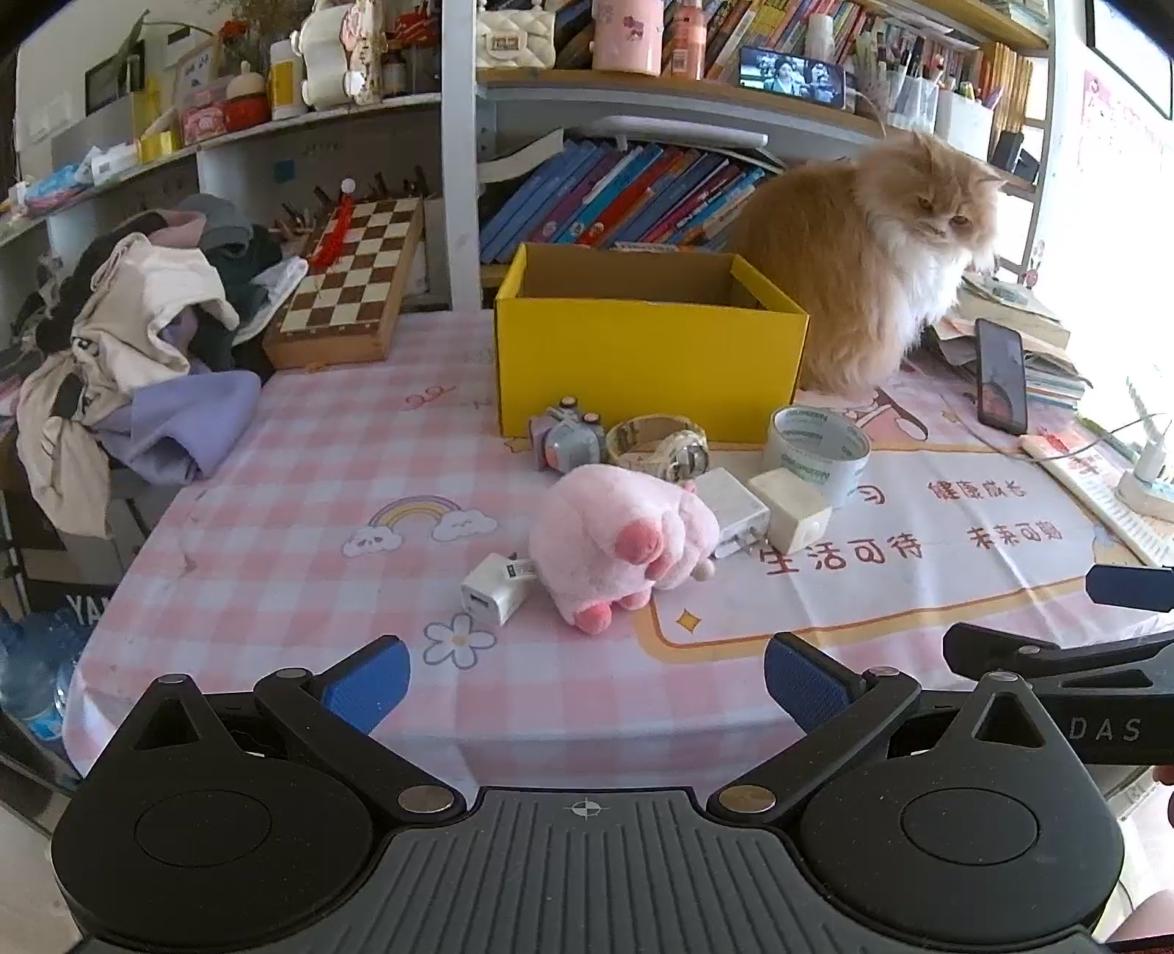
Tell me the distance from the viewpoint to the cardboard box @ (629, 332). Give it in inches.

15.1 inches

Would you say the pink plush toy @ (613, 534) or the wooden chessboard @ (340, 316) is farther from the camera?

The wooden chessboard

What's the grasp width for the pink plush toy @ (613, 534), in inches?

3.8 inches

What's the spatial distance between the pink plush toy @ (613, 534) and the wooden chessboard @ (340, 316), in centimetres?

45.8 centimetres

